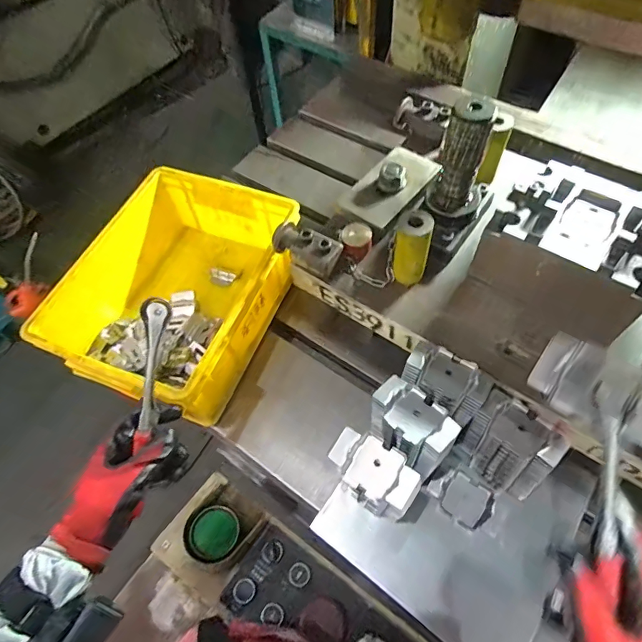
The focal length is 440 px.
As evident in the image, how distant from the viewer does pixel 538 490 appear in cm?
51.1

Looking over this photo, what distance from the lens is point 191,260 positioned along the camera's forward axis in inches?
31.19

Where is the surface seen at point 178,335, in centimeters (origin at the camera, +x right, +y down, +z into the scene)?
(-21.6, 2.2, 66.9)

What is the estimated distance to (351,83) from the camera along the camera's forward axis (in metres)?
1.02

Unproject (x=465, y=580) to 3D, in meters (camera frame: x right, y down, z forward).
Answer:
(0.164, 0.296, 0.503)

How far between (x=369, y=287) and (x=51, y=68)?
2.53 meters

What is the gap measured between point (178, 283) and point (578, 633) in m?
0.70

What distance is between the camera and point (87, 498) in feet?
1.32

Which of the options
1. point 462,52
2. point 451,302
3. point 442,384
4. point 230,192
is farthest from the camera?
point 462,52

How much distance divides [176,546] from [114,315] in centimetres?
37.0

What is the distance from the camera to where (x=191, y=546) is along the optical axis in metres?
0.65

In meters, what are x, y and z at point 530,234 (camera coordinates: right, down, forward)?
(0.226, -0.094, 0.475)

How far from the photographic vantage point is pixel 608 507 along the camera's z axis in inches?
12.29

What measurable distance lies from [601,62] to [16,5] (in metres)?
2.19

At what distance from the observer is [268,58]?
4.957ft

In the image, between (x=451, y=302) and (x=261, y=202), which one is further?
(x=261, y=202)

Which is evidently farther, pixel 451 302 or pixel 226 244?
pixel 226 244

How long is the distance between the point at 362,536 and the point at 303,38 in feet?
4.46

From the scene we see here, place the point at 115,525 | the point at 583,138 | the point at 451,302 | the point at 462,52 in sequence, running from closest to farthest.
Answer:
1. the point at 115,525
2. the point at 451,302
3. the point at 583,138
4. the point at 462,52

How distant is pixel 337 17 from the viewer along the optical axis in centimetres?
131.1

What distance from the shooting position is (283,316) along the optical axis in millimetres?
712

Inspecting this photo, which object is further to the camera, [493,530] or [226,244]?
[226,244]

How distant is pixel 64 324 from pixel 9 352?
1660 mm
